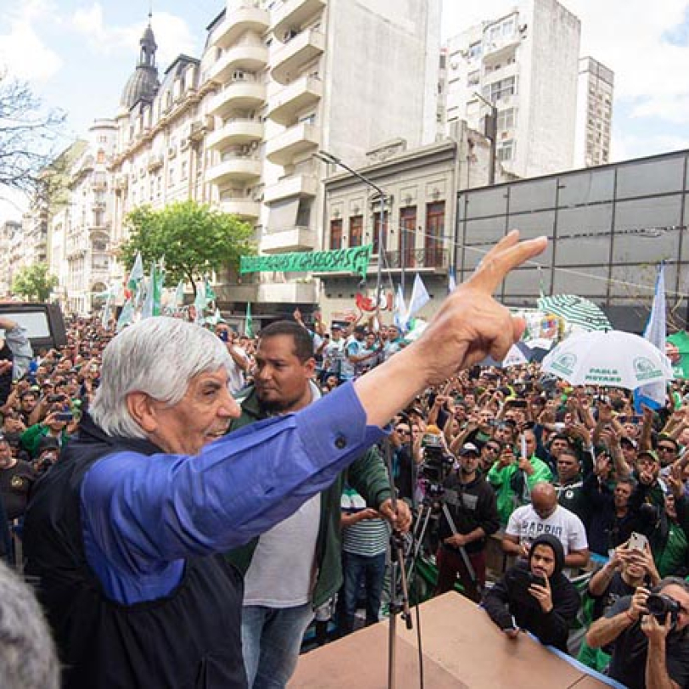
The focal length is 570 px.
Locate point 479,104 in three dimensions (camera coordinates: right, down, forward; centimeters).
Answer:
(1100, -1947, 4650)

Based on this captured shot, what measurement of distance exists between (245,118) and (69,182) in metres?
29.1

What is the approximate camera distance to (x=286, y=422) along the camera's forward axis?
944 mm

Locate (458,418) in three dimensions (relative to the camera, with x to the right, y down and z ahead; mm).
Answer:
(1612, 1049, 8086)

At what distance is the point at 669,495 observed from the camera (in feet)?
15.7

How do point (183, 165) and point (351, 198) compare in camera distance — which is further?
point (183, 165)

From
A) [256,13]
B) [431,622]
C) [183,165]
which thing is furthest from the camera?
[183,165]

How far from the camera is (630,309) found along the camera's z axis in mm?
18875

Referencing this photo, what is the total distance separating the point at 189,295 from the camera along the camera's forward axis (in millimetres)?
41438

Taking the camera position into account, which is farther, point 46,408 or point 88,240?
point 88,240

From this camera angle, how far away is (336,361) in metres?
12.6

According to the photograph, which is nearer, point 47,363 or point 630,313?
point 47,363

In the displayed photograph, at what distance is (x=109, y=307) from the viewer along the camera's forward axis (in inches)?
799

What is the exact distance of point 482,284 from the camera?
1.12 metres

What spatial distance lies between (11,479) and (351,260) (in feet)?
58.8

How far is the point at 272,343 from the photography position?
279cm

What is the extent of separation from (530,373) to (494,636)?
11.6 meters

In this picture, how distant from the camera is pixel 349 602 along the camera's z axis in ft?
15.0

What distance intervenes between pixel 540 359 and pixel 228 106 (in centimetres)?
3106

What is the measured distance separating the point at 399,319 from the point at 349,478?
1266 cm

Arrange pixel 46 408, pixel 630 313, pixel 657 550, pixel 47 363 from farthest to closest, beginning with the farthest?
pixel 630 313 → pixel 47 363 → pixel 46 408 → pixel 657 550

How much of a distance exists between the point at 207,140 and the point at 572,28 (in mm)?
24892

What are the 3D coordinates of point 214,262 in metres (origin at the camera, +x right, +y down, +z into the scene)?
(-7.74, -4.86, 34.00)
